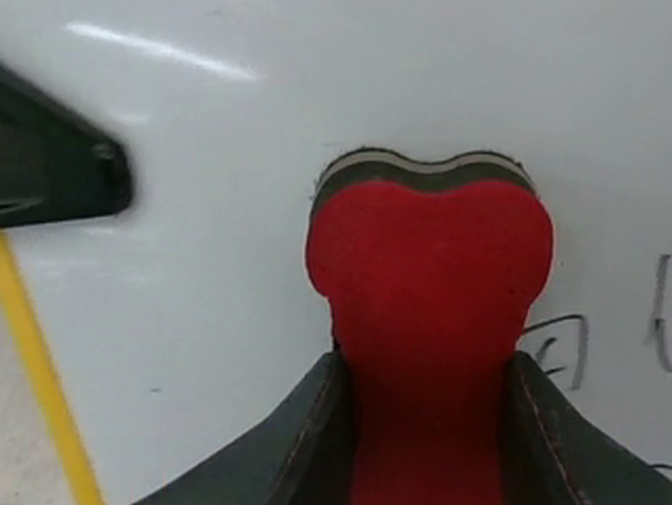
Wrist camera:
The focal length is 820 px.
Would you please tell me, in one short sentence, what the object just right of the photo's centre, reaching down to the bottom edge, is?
It is a red whiteboard eraser.

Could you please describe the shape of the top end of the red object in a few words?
Two rounded lobes with a shallow dip

So how far is the small red eraser at [426, 316] from the point at [581, 474], in millimetres?
51

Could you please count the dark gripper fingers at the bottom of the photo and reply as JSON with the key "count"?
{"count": 2}

Guess how far the point at [604, 495] is from the lens. (Unit: millimetres)
80

Report the point-to-point distance between the point at [604, 495] and the point at [57, 462]. (Unit: millimetres)
245

